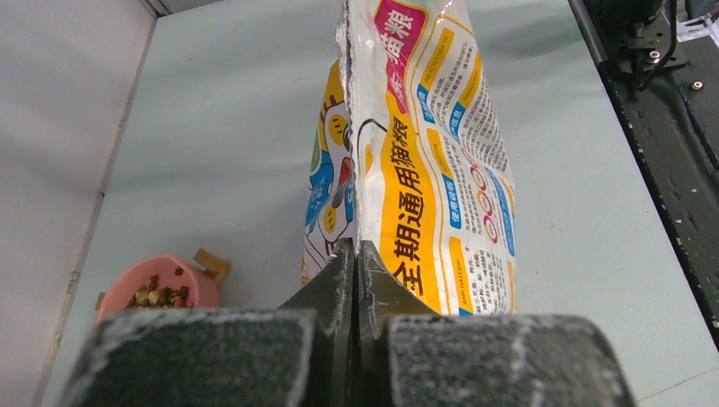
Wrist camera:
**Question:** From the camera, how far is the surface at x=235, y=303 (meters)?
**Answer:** In this image, the depth of the surface at x=235, y=303 is roughly 0.428 m.

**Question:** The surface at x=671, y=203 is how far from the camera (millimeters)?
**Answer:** The depth of the surface at x=671, y=203 is 363 mm.

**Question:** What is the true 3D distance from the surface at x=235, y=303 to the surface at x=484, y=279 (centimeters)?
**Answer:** A straight line from the surface at x=235, y=303 to the surface at x=484, y=279 would be 32.5 cm long.

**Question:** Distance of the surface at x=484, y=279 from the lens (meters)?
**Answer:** The surface at x=484, y=279 is at a depth of 0.199 m.

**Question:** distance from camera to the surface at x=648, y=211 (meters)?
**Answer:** The depth of the surface at x=648, y=211 is 0.367 m.

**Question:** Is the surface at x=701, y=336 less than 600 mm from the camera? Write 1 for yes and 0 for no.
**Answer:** 1

